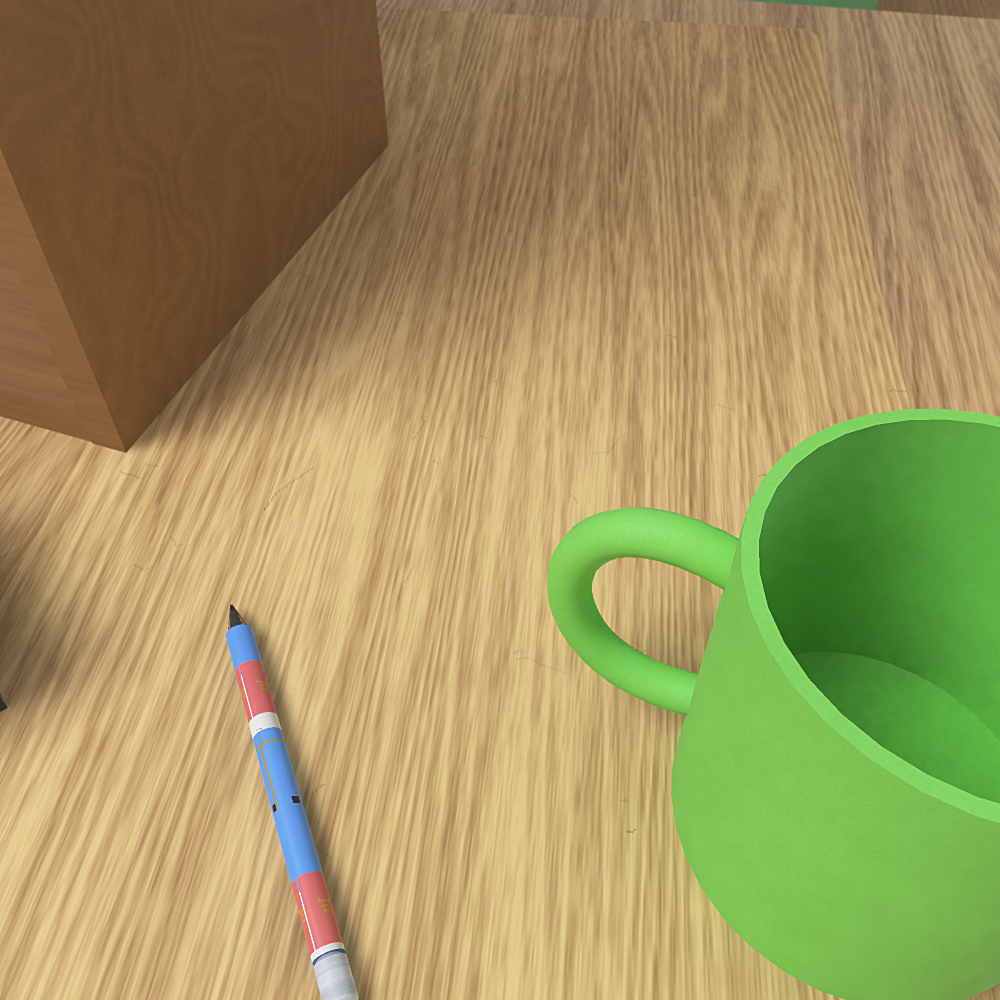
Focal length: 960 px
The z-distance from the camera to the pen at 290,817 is twenty-two centimetres.
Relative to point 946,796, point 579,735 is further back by ten centimetres.
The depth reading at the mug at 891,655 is twenty-four centimetres.
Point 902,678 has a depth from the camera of twenty-four centimetres.
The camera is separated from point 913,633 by twenty-three centimetres.
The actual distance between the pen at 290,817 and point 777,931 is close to eleven centimetres.
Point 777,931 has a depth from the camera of nineteen centimetres.
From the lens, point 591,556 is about nineteen centimetres away.
